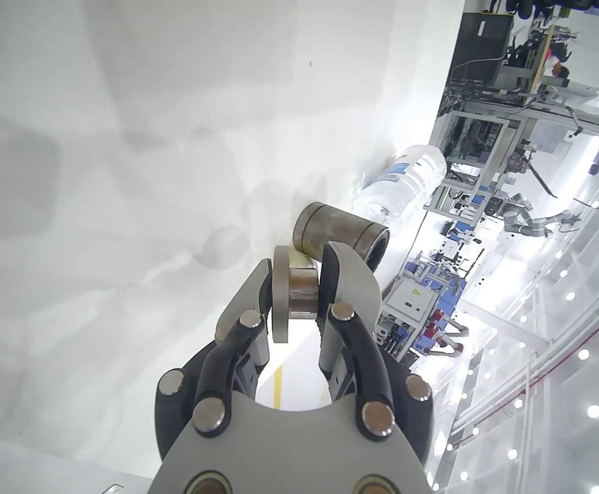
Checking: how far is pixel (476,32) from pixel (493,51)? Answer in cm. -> The distance is about 20.1 centimeters.
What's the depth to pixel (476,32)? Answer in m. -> The depth is 1.626 meters.
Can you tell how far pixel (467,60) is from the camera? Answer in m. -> About 1.798 meters.
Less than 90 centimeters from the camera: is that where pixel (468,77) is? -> no
